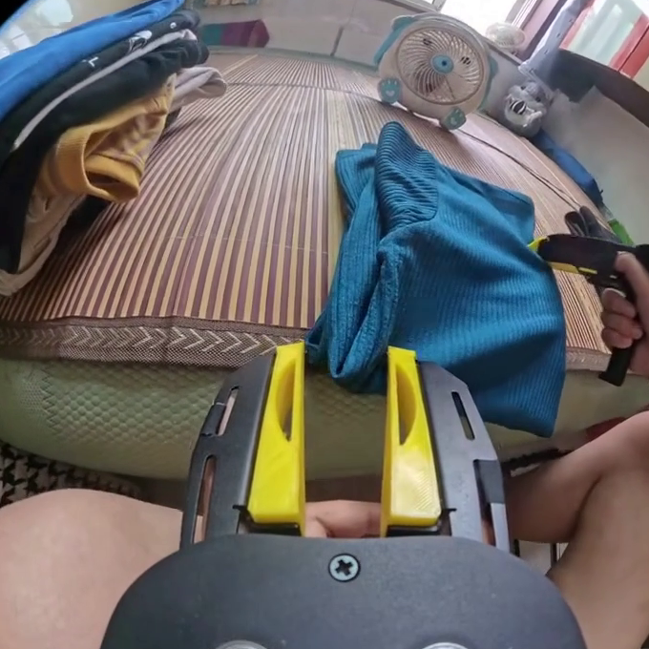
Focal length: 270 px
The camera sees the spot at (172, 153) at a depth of 282 millimetres.
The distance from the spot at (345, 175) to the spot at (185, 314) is 227 millimetres.
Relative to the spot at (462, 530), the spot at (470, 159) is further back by 437 millimetres.
